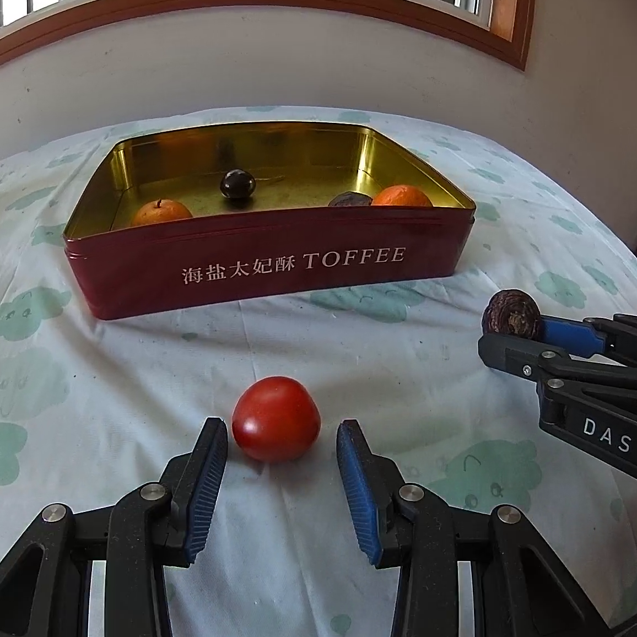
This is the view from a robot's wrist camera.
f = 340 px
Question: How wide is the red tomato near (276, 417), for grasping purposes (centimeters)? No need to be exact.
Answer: 3 centimeters

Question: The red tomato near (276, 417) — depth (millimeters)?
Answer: 110 millimeters

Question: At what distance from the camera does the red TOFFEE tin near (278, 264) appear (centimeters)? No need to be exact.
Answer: 17 centimeters

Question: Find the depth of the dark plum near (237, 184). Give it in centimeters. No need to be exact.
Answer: 24 centimeters

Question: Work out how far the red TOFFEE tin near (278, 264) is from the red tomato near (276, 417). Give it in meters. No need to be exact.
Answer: 0.09 meters

